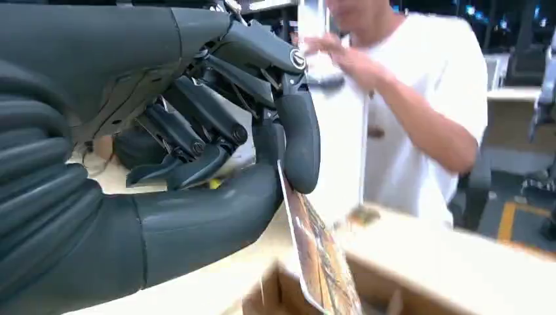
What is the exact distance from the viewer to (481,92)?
1.907 feet

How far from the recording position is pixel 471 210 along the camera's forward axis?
2.863ft

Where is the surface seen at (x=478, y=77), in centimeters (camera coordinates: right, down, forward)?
(41.4, -17.0, 57.9)

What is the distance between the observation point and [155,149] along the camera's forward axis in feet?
2.75

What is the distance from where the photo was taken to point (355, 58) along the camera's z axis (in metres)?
0.49

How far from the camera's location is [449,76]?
0.59 metres

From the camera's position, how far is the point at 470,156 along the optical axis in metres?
0.57

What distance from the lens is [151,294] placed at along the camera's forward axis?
0.42 metres

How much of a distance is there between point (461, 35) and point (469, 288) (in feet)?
1.61

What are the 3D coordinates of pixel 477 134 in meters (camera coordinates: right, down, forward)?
(0.403, -0.050, 0.567)

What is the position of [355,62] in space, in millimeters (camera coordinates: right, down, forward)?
(137, -170, 495)

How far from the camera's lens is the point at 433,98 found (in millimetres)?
618

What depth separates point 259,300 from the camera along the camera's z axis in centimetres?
29.1
